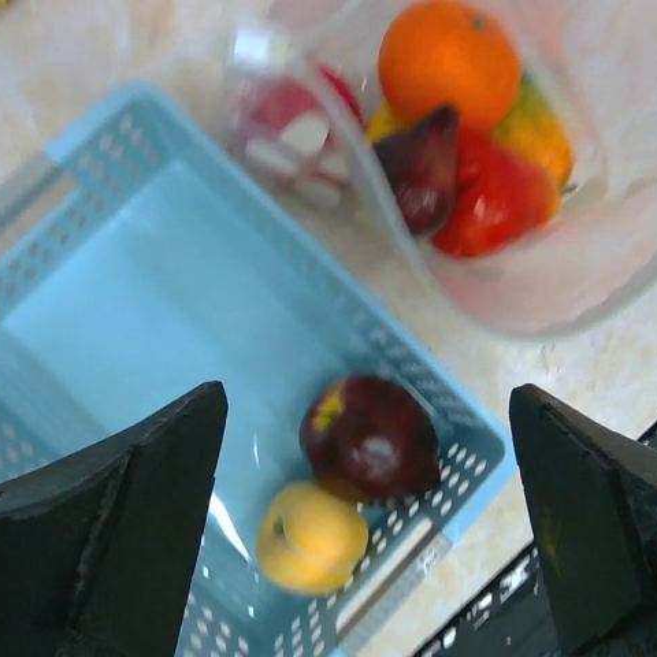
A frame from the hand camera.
Quick one: is the dark red fruit at [368, 437] under 51 mm wide?
No

Quick one: is the yellow fruit at [312, 537] under 100 mm wide?
Yes

the maroon fruit at [424, 162] vs the dark red fruit at [368, 437], which is further away
Answer in a sentence.
Comparing the dark red fruit at [368, 437] and the maroon fruit at [424, 162], the more distant object is the dark red fruit.

Which has the lower depth value, the basket at [126, 301] or the orange fruit at [448, 62]? Answer in a sentence.
Of the basket at [126, 301] and the orange fruit at [448, 62], the shallower in depth is the orange fruit.

dist the dark red fruit at [368, 437] to the yellow fruit at [312, 537]? Answer in a sentence.
The actual distance between the dark red fruit at [368, 437] and the yellow fruit at [312, 537] is close to 66 mm.

